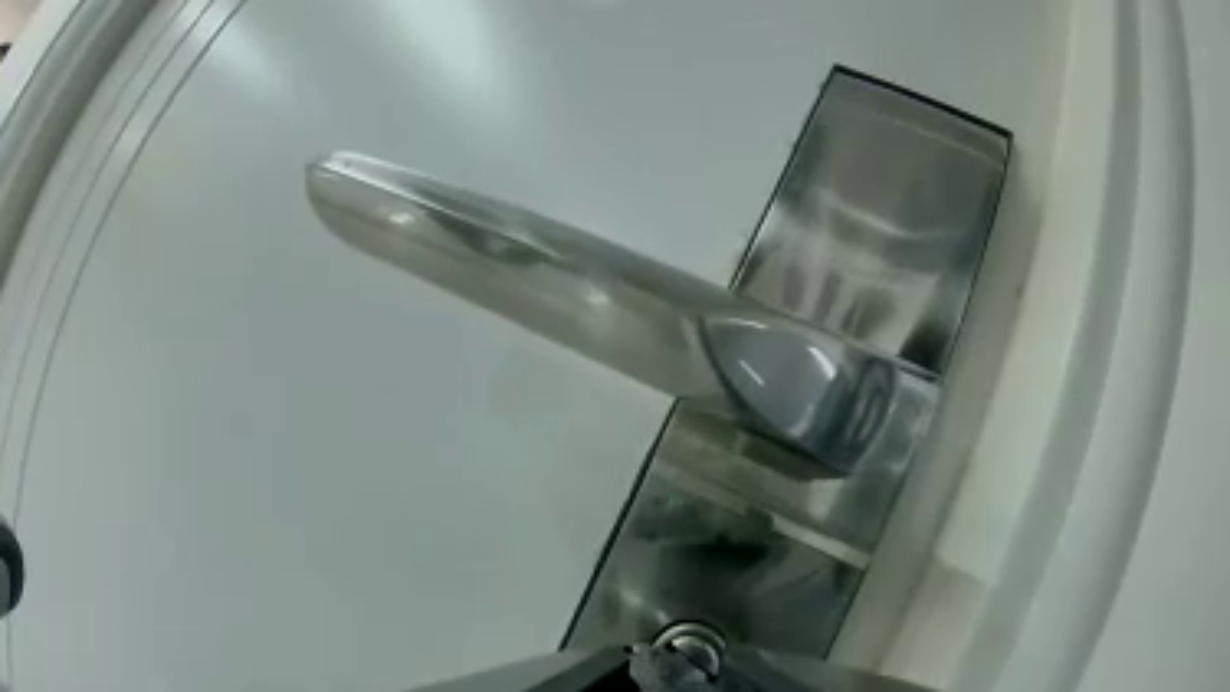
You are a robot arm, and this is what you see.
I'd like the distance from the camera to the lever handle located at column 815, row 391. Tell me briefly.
0.07 m, roughly.
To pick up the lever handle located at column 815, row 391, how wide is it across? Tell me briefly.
Looks like 0.02 m.
